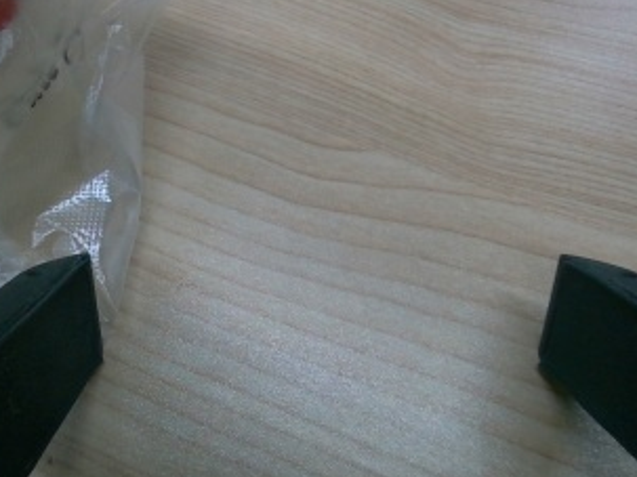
Question: Measure the straight-line distance from point (x=240, y=45) to point (x=612, y=95). Report lengths in centimetres. Format: JSON
Answer: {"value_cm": 11.1}

Question: What's the spatial distance between point (x=118, y=76) and point (x=457, y=246), in centimetres? Format: JSON
Answer: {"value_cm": 9.4}

Question: camera to point (x=614, y=255) distance pls
Report lengths in centimetres. Format: JSON
Answer: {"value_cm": 11.8}

